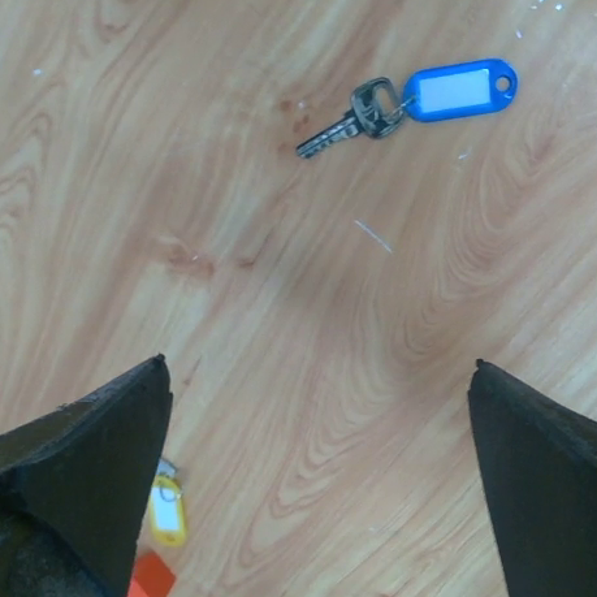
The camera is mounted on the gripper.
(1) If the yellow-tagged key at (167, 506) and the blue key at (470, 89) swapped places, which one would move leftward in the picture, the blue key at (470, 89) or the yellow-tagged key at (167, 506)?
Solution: the blue key
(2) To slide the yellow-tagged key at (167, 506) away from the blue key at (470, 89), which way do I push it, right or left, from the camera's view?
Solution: left
